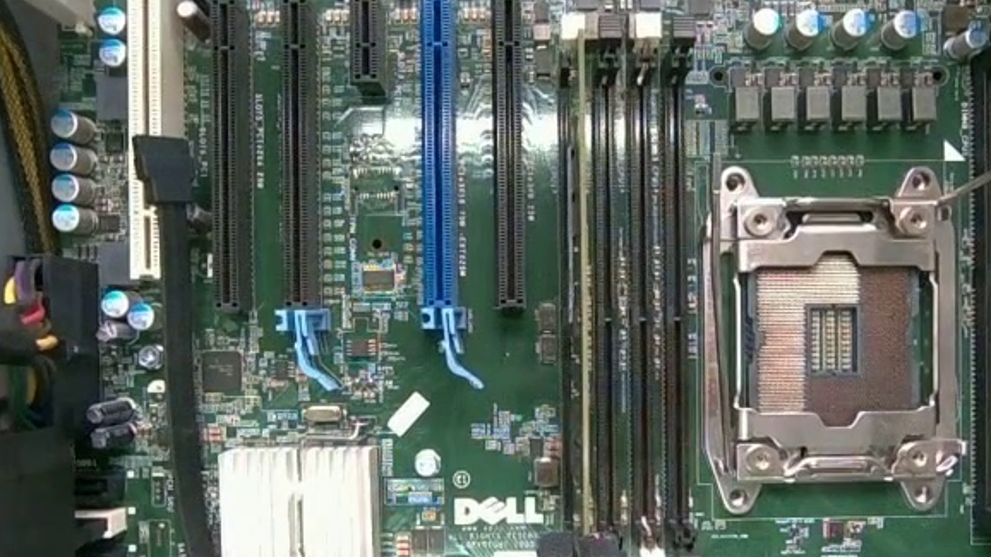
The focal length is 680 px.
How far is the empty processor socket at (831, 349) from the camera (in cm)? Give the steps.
Real span ≈ 8.4 cm
Edge pixels: (828, 201), (834, 482)
Span in the image = √((834 - 828)² + (482 - 201)²) = 281 px
Distance = focal length × real span / span in the image = 680 × 8.4 / 281 = 20.3 cm
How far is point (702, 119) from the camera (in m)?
0.203
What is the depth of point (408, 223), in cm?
20.3
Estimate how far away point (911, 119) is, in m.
0.199
